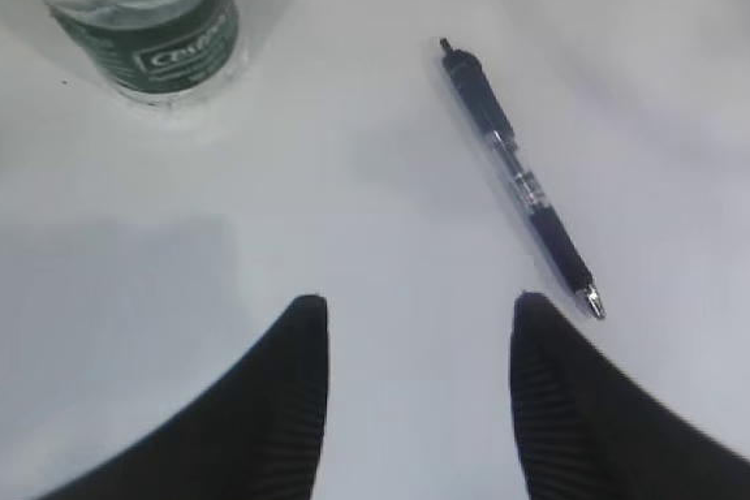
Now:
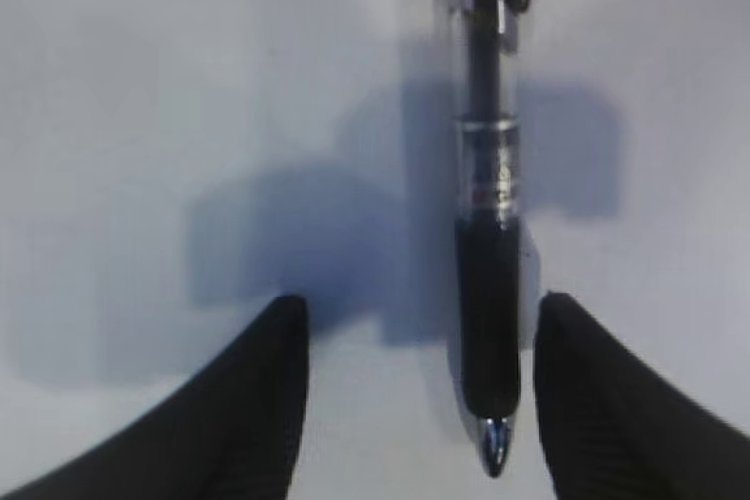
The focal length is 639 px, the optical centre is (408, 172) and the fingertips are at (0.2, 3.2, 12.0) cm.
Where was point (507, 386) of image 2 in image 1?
[582, 271]
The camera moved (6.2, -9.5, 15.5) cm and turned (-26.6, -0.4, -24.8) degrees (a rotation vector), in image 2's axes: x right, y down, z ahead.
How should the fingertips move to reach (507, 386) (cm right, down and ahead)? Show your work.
In image 1: (582, 271)
Lens distortion: small
Corrected for the turn = (582, 271) rotated by (26.6, 0.4, 24.8) degrees = (595, 45)
Shift in y = 45 - 386 = -341 px
Pixels from centre = 45 - 172 = -127 px
Depth = (focal length * move down - pixels from centre * move ahead) / shift = (639 * (-9.5) - (-127) * 15.5) / (-341) = (-6070.5 - (-1968.5)) / (-341) = -4102 / (-341) = 12.0 cm
Right of the camera = (x - centre x) * depth / focal length = (507 - 408) * 12.0 / 639 = 1.9 cm
Down from the camera = (y - centre y) * depth / focal length = (386 - 172) * 12.0 / 639 = 4.0 cm
Offset = (right, down, depth) - fingertips = (1.9, 4.0, 12.0) - (0.2, 3.2, 12.0) = (1.7, 0.8, 0.0) cm
Between the fingers? yes
